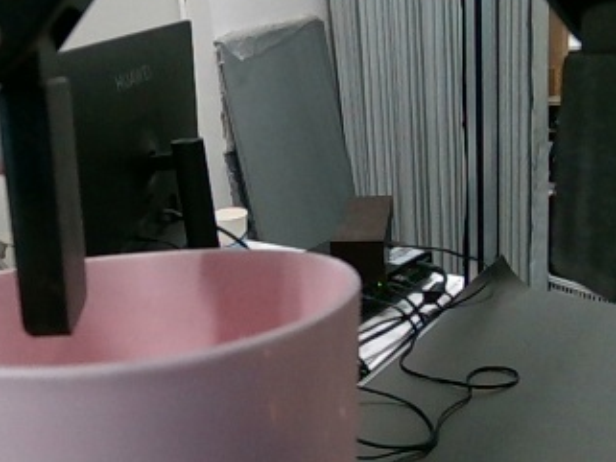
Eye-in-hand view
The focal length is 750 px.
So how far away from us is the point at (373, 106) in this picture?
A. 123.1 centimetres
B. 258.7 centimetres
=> B. 258.7 centimetres
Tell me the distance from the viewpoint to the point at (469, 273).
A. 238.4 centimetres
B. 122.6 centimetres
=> B. 122.6 centimetres
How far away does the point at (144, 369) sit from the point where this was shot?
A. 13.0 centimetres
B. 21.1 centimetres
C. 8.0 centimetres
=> C. 8.0 centimetres
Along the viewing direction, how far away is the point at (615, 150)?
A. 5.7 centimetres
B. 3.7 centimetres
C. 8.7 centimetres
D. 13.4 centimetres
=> D. 13.4 centimetres
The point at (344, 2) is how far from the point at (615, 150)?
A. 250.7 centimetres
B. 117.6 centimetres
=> A. 250.7 centimetres
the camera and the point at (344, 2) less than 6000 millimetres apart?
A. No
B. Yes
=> B. Yes
